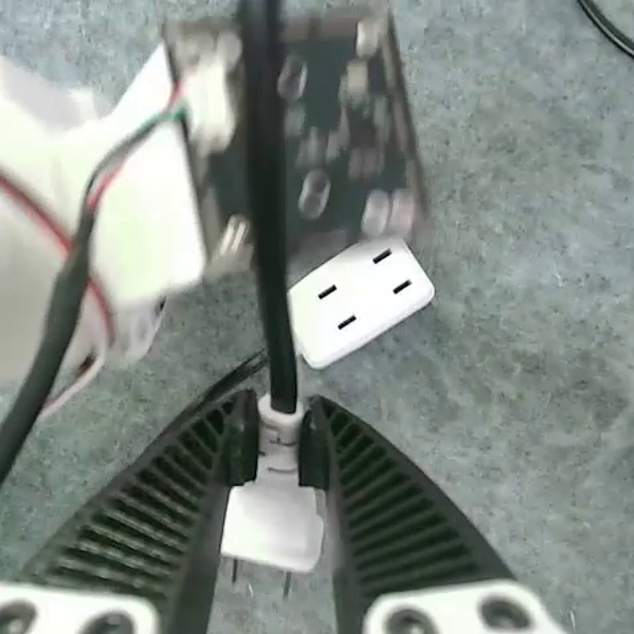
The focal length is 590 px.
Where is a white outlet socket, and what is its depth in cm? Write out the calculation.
Location: (359, 301)
Endpoints: (328, 260), (377, 336)
Size in the image = sqrt((377 - 328)^2 + (336 - 260)^2) = 90 px
Real size ≈ 3.0 cm
Depth = focal length * real size / size in the image = 590 * 3.0 / 90 = 19.7 cm
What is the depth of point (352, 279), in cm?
19.7
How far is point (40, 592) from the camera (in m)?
0.074
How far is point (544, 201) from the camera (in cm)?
21.5
